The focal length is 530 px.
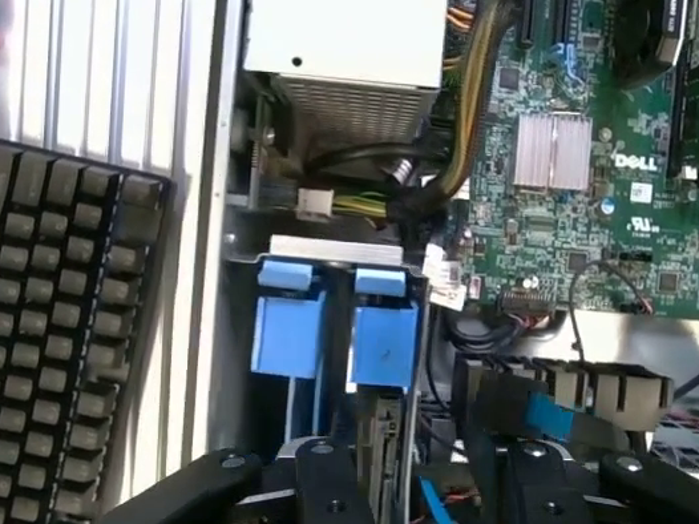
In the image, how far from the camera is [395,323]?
0.178 meters

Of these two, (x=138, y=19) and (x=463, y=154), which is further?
(x=138, y=19)

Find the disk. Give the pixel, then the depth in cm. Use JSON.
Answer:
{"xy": [386, 342], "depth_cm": 17.8}

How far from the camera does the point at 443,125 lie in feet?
0.995

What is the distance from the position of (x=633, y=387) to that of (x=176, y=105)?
0.307 metres

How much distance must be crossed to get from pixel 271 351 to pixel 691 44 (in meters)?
0.301

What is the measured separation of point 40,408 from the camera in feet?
1.024

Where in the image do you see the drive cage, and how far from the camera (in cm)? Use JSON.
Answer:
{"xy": [339, 249], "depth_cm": 17.7}

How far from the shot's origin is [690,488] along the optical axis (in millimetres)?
88

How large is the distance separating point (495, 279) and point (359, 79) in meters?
0.186

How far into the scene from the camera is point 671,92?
30.6 centimetres

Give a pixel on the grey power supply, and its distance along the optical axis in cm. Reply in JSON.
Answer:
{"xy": [346, 3], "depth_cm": 16.4}

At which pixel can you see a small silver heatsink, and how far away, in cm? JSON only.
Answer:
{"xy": [552, 149], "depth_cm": 30.0}

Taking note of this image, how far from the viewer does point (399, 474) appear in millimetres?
188

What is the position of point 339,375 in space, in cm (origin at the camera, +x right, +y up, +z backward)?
(-0.4, -4.6, -21.5)

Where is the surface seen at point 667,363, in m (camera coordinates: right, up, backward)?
(0.206, -0.066, -0.327)

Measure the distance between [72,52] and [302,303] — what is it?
26.9 centimetres

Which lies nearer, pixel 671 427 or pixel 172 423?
pixel 671 427

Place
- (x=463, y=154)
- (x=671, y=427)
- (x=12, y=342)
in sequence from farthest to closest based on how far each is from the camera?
(x=12, y=342)
(x=671, y=427)
(x=463, y=154)

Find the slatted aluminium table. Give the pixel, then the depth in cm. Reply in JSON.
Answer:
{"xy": [113, 43], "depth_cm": 33.6}

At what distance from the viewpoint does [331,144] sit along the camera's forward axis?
10.07 inches

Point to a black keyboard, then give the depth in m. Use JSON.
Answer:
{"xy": [33, 362], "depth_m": 0.312}

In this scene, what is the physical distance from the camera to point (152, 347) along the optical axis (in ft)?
1.114
